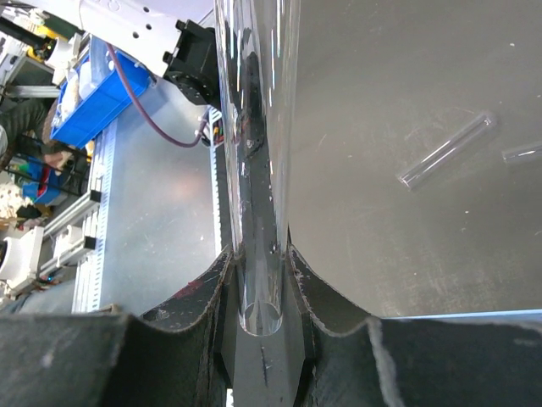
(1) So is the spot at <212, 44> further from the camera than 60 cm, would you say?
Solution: No
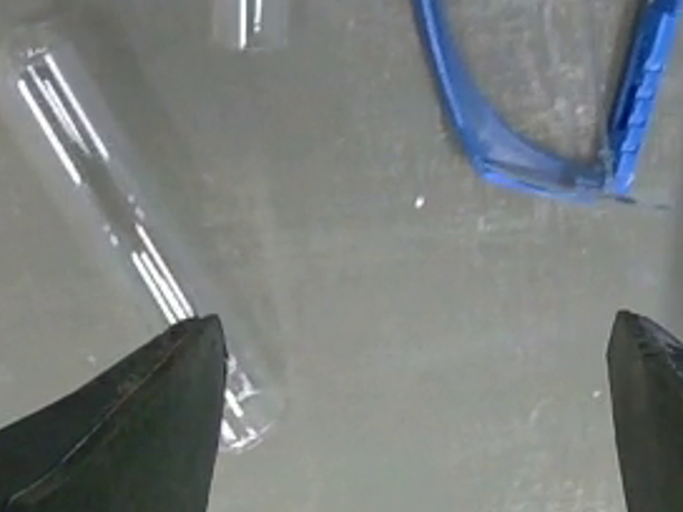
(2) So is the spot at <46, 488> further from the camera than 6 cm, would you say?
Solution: Yes
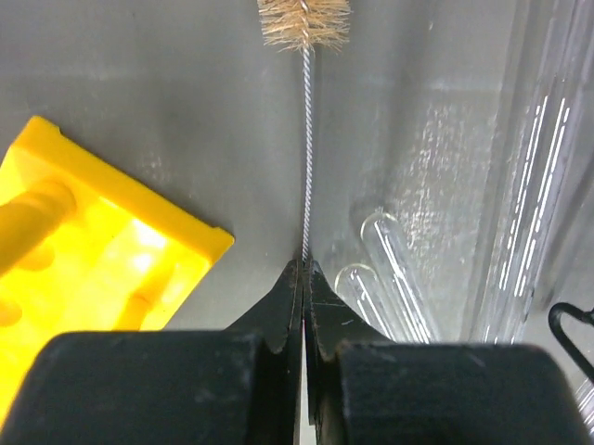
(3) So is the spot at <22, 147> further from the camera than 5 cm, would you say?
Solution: Yes
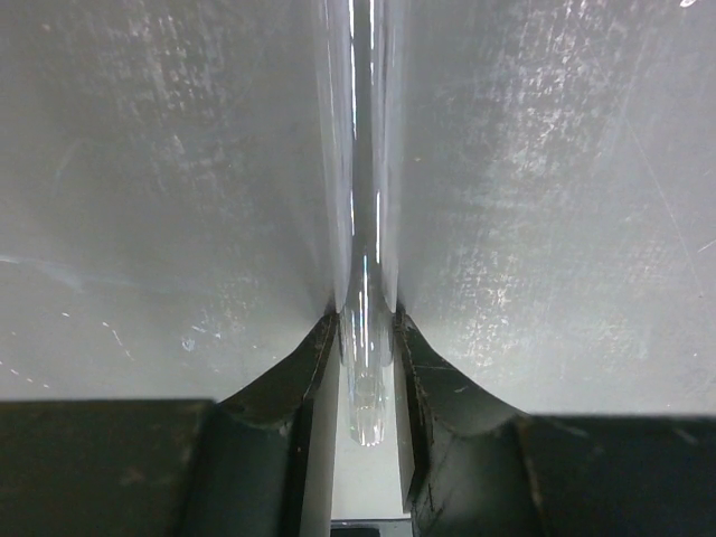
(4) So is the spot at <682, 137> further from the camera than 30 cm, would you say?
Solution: No
